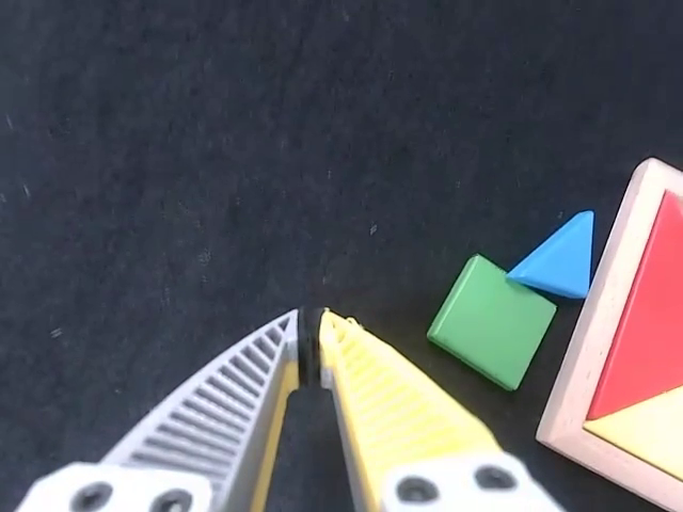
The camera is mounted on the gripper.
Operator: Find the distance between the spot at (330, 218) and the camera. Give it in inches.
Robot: about 7.2 in
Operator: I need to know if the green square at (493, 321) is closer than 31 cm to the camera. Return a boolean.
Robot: true
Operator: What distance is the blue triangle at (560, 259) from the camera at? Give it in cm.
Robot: about 18.1 cm
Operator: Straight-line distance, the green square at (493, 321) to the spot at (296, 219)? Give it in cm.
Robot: about 7.9 cm
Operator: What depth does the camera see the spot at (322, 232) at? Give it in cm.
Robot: about 18.1 cm
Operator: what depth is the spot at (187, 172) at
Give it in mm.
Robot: about 180 mm
